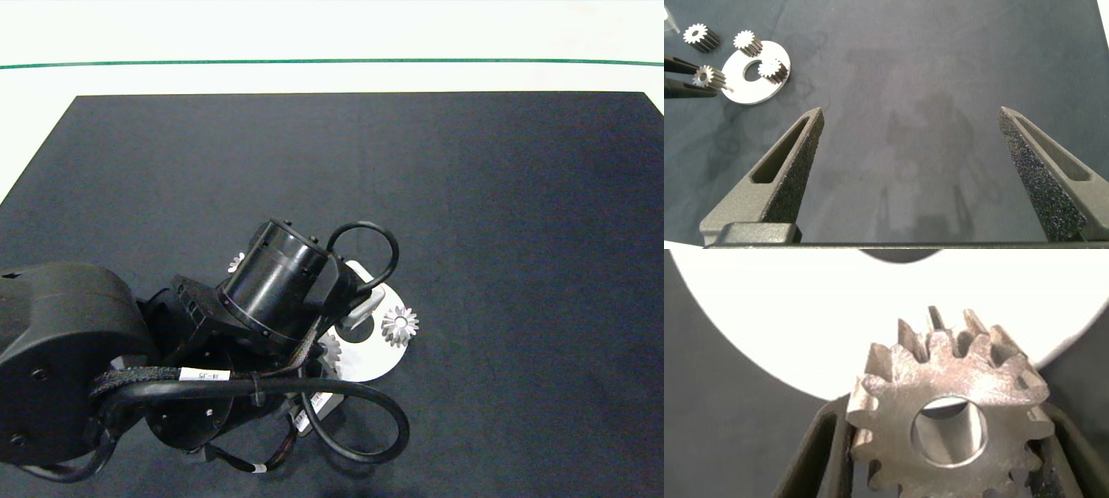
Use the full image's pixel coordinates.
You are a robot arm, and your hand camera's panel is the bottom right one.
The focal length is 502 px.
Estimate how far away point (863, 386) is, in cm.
10.0
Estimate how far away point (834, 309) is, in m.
0.153
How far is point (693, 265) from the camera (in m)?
0.151
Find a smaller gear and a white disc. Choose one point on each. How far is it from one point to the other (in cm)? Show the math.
Smaller gear: at (946, 481), depth ≈ 10.7 cm
White disc: at (1083, 277), depth ≈ 14.7 cm
Difference in the image plane ≈ 7.2 cm
Depth difference = 14.7 - 10.7 = 4.0 cm
Straight-line distance = √(difference in the image plane² + depth difference²) = √(7.2² + 4.0²) = 8.2 cm
